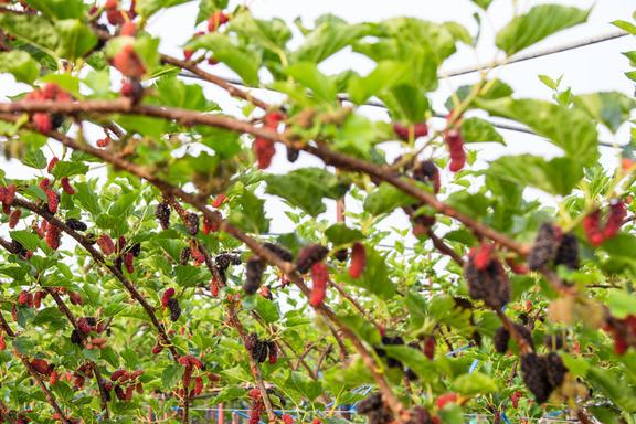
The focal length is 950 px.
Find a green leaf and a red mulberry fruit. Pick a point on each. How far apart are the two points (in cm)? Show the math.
Green leaf: at (551, 124), depth: about 47.7 cm
Red mulberry fruit: at (319, 284), depth: about 53.2 cm
Difference across the image: about 14.1 cm
Depth difference = 53.2 - 47.7 = 5.5 cm
Total distance = sqrt(difference across the image^2 + depth difference^2) = sqrt(14.1^2 + 5.5^2) = 15.1 cm
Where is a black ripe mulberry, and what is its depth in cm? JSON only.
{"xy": [488, 283], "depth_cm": 49.5}
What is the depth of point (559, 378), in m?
0.496
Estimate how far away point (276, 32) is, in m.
0.525
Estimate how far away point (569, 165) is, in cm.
48.0
